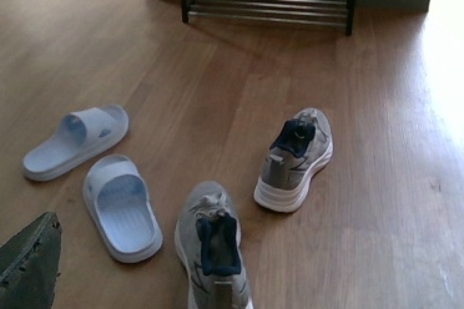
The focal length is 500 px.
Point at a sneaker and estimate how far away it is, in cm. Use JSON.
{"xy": [207, 224], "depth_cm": 62.6}
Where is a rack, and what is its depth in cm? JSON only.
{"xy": [198, 3], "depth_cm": 163.7}
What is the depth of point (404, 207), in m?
0.831
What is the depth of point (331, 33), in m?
1.475
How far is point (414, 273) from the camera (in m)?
0.718
